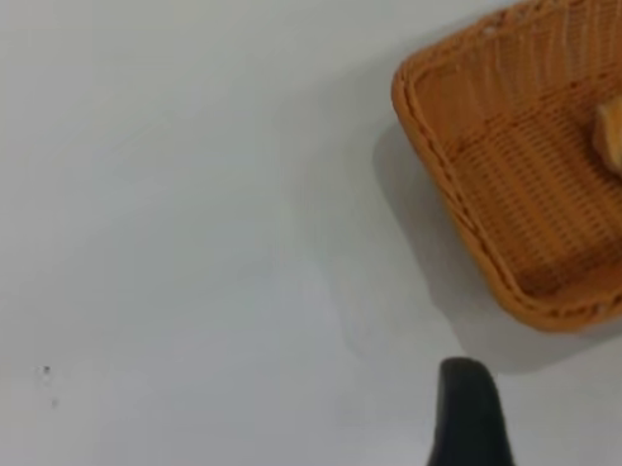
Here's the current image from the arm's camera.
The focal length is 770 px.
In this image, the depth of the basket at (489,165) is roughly 54 centimetres.
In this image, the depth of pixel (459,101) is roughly 52 centimetres.
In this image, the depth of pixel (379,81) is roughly 59 centimetres.
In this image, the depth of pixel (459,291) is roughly 51 centimetres.
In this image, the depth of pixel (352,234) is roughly 54 centimetres.
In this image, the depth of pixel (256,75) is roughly 59 centimetres.
